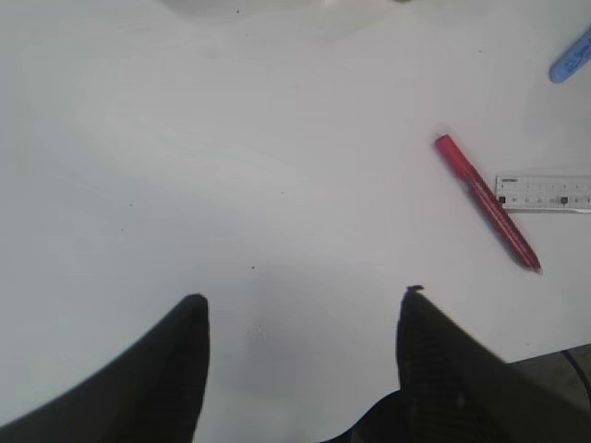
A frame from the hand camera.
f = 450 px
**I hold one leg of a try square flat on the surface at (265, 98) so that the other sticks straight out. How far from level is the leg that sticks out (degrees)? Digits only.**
90

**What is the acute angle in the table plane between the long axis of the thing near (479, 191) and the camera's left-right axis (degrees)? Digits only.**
51

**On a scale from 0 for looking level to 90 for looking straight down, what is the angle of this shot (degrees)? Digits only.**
79

